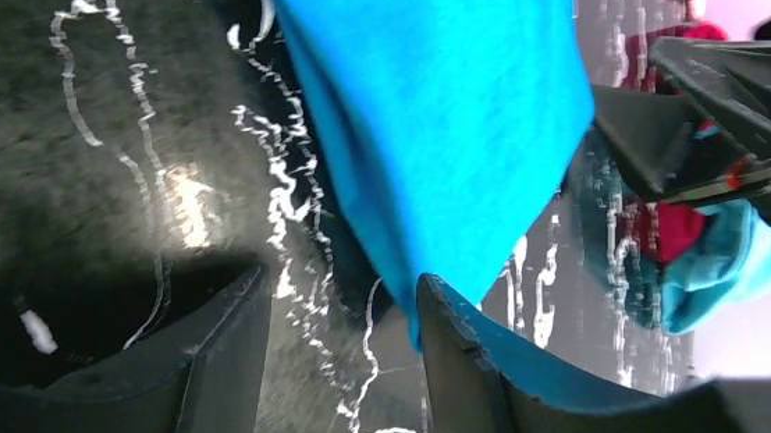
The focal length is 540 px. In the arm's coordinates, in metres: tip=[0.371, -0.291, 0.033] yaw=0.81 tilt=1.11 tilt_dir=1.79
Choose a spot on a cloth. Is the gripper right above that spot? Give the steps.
Cloth: at (425, 3)
Where the gripper would land: (290, 283)
Gap right in the picture ≈ 0.030 m
Gap up in the picture ≈ 0.085 m
Picture right, in the arm's axes = (cos(yaw), sin(yaw)) = (cos(0.81), sin(0.81)) = (0.689, 0.724)
Picture up, in the arm's axes = (-sin(yaw), cos(yaw)) = (-0.724, 0.689)
Move = gap right × picture right + gap up × picture up = 0.030 × (0.689, 0.724) + 0.085 × (-0.724, 0.689) = (-0.041, 0.080) m
Target = tip + move = (0.371, -0.291) + (-0.041, 0.080) = (0.330, -0.211) m
Length of the move = √((-0.041)² + 0.080²) = 0.090 m
Lined up (within 0.02 m)? 0.090 ≥ 0.02, so no
